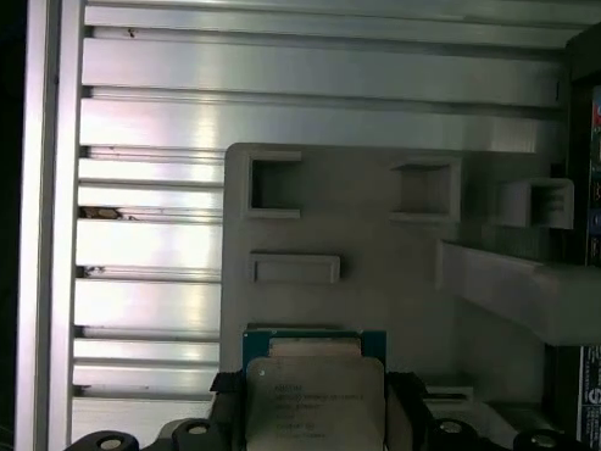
The z-distance from the camera to the grey holder tray @ (361,226) is 31.8 centimetres.
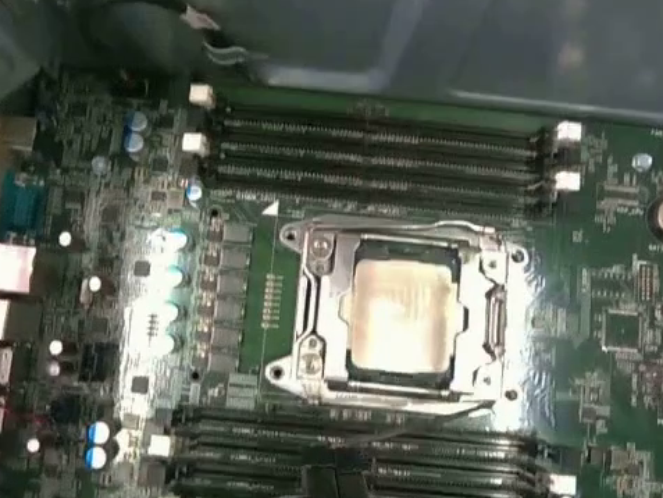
The z-distance from the camera to the cpu @ (402,317) is 21.9 centimetres.
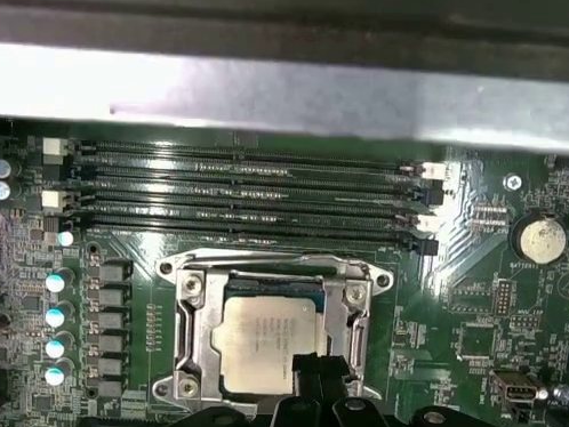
The z-distance from the camera to the cpu @ (265,341) is 19.5 centimetres.
